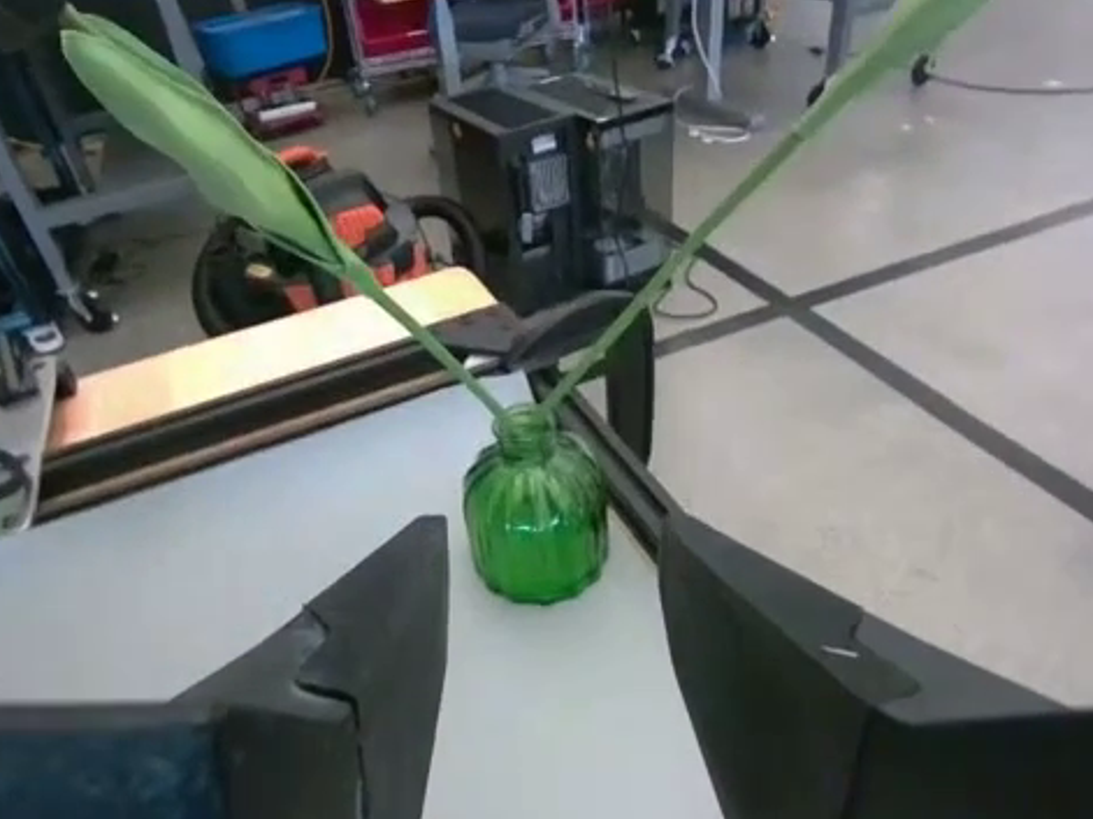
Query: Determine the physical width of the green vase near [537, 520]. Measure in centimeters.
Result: 6.3
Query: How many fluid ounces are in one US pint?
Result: 16 fluid ounces
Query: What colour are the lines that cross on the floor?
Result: Dark grey or black
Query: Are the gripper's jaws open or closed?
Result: Open
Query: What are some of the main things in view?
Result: Gripper jaws, a vase with two stems, a table, a blue bin, black machines on the floor
